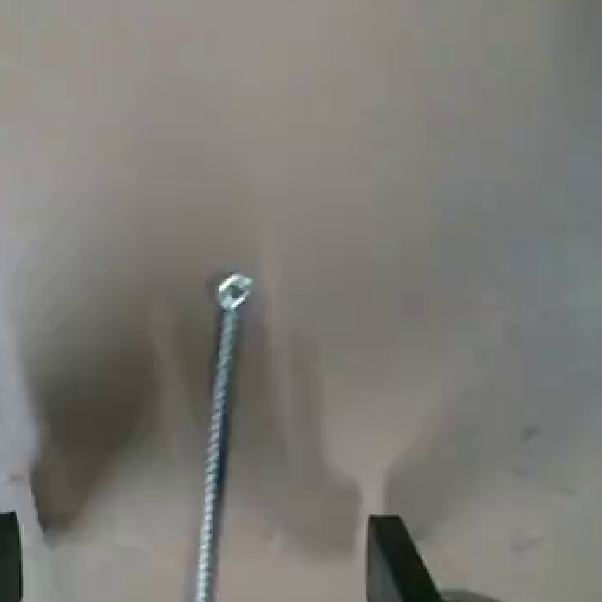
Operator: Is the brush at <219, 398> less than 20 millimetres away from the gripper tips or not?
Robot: no
